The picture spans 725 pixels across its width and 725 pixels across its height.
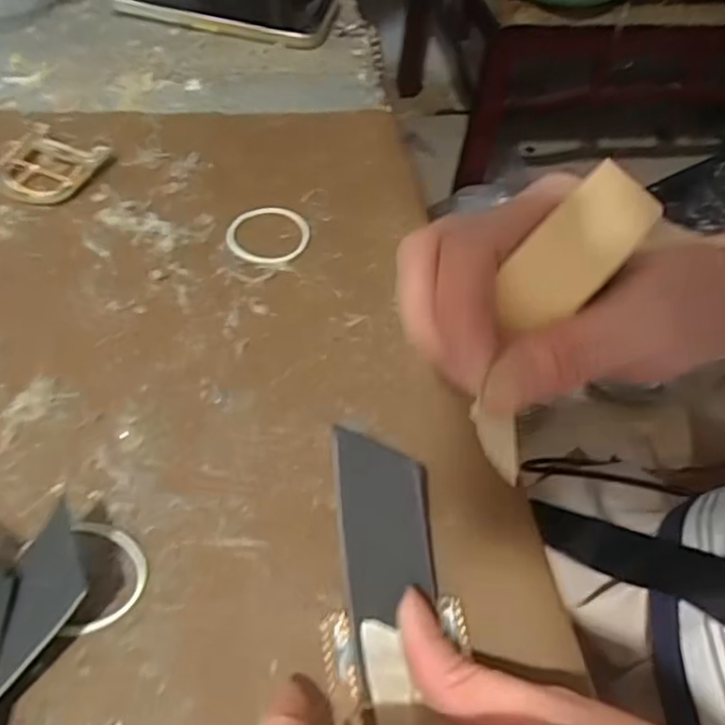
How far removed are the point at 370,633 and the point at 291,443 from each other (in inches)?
3.13

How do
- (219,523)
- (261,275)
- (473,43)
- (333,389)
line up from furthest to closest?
(473,43) → (261,275) → (333,389) → (219,523)

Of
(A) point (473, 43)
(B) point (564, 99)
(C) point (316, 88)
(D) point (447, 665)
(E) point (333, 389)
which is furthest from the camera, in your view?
(A) point (473, 43)

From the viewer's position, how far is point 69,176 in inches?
13.56

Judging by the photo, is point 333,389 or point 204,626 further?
point 333,389

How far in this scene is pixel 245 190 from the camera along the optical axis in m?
0.350

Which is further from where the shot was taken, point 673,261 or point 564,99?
point 564,99

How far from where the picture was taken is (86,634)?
0.716 ft

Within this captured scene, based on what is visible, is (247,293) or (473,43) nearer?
(247,293)

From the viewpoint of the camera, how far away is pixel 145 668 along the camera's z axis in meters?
0.215

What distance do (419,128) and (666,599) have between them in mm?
1483

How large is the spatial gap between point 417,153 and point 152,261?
1416 millimetres

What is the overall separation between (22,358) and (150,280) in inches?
2.57

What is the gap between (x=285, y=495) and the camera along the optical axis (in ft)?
0.835

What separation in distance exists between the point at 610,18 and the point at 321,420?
1.037 meters

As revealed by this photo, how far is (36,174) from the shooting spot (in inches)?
13.49

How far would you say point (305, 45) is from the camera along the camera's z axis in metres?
0.449

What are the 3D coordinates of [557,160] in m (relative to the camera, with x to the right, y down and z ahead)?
(0.476, -0.493, 1.599)

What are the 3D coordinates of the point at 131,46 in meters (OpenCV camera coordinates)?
(-0.160, -0.218, 0.441)

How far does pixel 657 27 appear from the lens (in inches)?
41.23

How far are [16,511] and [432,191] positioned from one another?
61.30 inches

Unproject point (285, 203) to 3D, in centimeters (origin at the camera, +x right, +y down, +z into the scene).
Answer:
(-4.1, -8.5, 34.8)

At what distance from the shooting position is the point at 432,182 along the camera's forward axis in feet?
5.485
